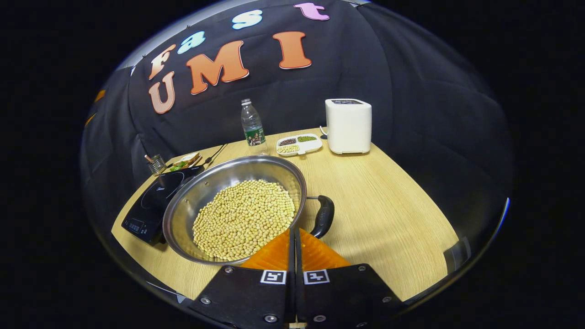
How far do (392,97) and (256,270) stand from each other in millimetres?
932

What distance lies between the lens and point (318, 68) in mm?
564

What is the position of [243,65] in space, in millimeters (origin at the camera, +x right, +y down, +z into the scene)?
(-250, -591, 531)

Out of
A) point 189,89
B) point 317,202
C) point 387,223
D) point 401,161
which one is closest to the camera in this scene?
point 387,223

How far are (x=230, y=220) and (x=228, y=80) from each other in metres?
0.738

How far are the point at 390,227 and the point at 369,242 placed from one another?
0.048 metres

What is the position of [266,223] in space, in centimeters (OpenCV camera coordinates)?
(-4.3, 10.3, 22.4)

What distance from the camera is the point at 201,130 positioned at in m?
0.703

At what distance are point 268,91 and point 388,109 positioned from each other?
661mm

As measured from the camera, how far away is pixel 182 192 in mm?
250

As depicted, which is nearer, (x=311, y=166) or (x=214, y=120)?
(x=311, y=166)

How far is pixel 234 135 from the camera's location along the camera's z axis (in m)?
0.747

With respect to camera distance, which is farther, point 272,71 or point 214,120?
point 214,120

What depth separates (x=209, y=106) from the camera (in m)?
0.635

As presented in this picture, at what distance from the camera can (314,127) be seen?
74.4cm

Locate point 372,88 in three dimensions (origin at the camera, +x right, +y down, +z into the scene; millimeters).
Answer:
(426, -484, 586)

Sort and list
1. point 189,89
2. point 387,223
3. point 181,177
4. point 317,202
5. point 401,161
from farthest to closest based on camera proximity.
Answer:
point 401,161 → point 189,89 → point 181,177 → point 317,202 → point 387,223

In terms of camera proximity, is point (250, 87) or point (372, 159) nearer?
point (372, 159)

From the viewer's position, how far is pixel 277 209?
0.250m

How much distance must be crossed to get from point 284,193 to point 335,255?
201mm

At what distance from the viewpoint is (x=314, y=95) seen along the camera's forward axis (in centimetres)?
64.9

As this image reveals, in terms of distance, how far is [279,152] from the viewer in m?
0.464

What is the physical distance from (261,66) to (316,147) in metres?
0.561
